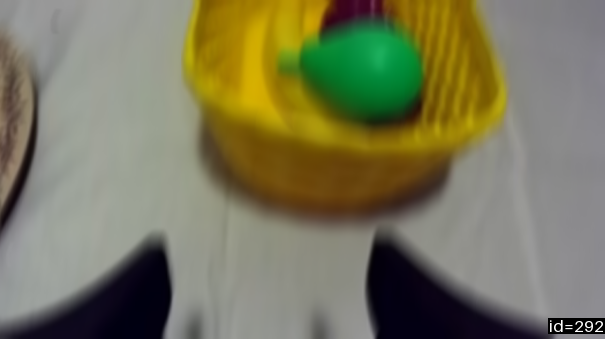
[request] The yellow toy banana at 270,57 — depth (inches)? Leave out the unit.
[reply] 13.1
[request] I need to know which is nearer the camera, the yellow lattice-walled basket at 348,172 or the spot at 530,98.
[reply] yellow lattice-walled basket at 348,172
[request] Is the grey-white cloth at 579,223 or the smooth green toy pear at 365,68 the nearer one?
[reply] smooth green toy pear
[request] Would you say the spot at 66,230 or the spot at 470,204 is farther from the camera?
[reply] spot at 470,204
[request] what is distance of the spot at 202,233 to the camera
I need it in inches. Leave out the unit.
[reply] 10.9
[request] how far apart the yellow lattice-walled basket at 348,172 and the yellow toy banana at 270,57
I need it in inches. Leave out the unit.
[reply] 5.6
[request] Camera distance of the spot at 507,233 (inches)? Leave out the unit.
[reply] 11.9
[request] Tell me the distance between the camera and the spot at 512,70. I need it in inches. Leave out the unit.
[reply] 15.3
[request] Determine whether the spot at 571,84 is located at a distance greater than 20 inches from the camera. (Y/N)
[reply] N
